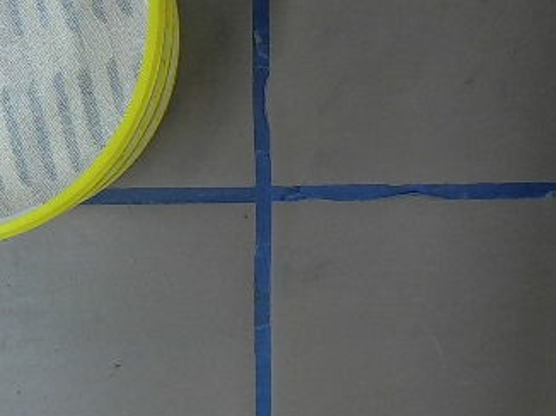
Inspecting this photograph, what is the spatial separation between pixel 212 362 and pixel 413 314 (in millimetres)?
131

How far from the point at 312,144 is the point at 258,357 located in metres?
0.139

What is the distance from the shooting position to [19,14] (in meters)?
0.390

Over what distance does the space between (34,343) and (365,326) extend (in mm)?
211

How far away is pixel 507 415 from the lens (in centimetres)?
51.6

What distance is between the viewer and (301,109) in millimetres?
486

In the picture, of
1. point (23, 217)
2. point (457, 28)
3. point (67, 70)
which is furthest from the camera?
point (457, 28)

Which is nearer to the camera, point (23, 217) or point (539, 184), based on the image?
point (23, 217)

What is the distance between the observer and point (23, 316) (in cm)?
49.2

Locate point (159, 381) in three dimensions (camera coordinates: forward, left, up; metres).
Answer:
(0.501, 0.076, -0.111)

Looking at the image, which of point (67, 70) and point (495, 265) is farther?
point (495, 265)

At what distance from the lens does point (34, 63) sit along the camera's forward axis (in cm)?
39.2

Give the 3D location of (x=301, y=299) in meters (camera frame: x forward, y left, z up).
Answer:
(0.500, -0.014, -0.058)

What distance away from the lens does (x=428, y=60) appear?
0.487m

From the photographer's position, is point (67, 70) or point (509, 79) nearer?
point (67, 70)

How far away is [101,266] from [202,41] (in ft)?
0.496

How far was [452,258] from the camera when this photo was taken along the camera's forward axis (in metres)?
0.502

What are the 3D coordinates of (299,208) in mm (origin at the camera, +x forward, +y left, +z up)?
(493, -13, -1)

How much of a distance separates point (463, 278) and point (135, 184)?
212 mm

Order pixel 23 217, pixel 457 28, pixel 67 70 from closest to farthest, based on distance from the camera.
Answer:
1. pixel 23 217
2. pixel 67 70
3. pixel 457 28

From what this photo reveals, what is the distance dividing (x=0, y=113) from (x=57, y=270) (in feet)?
0.423

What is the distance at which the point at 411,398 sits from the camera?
1.678 ft

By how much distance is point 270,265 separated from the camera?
49.6cm
